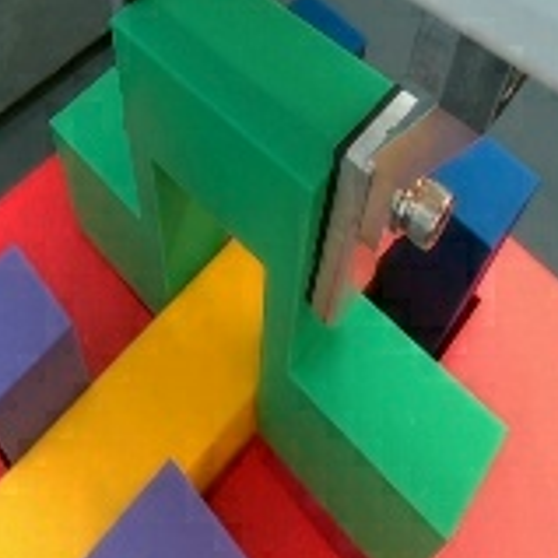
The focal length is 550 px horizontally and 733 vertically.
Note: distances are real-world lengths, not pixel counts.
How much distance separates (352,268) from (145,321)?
111mm

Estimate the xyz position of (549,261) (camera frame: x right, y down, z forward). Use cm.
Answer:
(14.4, -0.7, 31.8)

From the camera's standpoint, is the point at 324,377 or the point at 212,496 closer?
the point at 324,377

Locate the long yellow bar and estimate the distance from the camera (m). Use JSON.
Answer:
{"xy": [135, 429], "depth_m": 0.163}

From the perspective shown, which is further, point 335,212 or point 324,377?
point 324,377

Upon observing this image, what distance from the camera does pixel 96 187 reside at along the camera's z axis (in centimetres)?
18.7

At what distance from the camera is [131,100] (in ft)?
0.457

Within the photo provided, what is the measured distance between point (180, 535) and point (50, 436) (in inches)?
2.24

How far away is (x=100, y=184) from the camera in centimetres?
18.3

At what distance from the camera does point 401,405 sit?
0.152 metres

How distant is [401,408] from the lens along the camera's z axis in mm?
151

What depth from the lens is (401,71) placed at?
37.1 centimetres

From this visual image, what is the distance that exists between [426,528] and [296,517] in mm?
57

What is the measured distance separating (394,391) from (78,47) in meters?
0.276

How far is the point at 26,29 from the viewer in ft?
1.036

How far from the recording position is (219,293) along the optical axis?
0.188 metres

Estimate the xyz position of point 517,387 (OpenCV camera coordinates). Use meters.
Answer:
(0.089, 0.031, 0.219)

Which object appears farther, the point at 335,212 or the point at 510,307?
the point at 510,307
